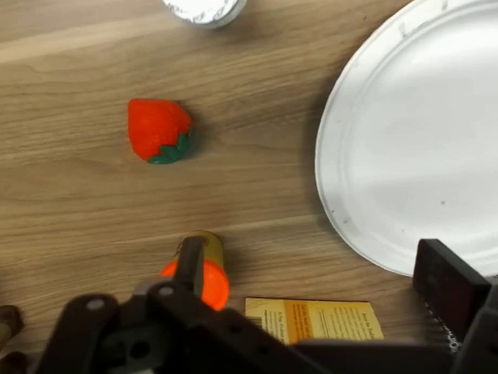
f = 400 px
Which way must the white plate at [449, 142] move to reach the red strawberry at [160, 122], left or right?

Left.

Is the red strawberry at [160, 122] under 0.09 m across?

Yes.

